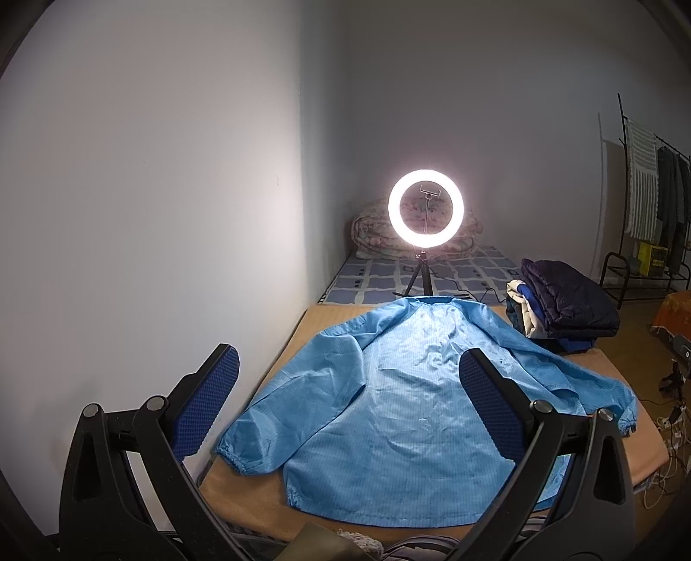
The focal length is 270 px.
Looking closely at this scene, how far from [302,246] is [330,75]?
94.5cm

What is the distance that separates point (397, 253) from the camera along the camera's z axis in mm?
1460

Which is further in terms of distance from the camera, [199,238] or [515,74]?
[515,74]

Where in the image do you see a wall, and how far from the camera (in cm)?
(151, 216), 29.2 cm

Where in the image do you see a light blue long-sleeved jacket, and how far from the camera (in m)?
(406, 414), 0.484 m

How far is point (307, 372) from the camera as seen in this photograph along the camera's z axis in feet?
2.00

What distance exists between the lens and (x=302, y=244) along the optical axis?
0.89 m

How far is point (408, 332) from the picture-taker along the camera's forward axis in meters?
0.77

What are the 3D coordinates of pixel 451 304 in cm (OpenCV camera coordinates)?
(36.7, 10.4, 87.3)

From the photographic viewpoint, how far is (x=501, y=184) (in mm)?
1610

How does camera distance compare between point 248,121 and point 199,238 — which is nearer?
point 199,238

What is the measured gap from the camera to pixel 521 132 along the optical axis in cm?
144.3

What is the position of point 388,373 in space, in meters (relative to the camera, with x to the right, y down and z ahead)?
(0.100, 0.238, 0.607)

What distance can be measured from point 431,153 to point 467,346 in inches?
55.54

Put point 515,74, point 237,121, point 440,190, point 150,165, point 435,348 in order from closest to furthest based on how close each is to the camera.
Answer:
point 150,165
point 237,121
point 435,348
point 440,190
point 515,74

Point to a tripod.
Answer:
[426,209]

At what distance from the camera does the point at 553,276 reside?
67.6 cm

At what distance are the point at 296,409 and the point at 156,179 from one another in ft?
1.63

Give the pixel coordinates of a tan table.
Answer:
[242,496]

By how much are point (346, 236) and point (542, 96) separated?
6.349 feet

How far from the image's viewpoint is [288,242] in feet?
2.53
